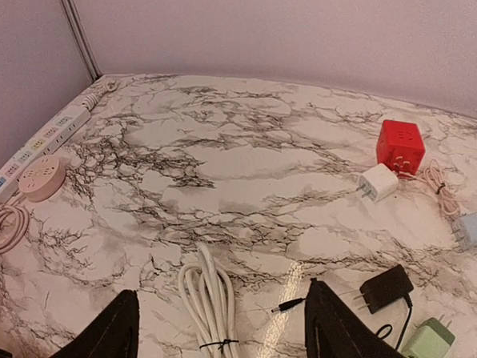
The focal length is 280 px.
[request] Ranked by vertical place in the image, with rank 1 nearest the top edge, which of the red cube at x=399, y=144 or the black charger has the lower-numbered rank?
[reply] The red cube
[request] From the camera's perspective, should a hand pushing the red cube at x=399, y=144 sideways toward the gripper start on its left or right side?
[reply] Right
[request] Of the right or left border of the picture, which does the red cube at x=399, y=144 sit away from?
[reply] Left
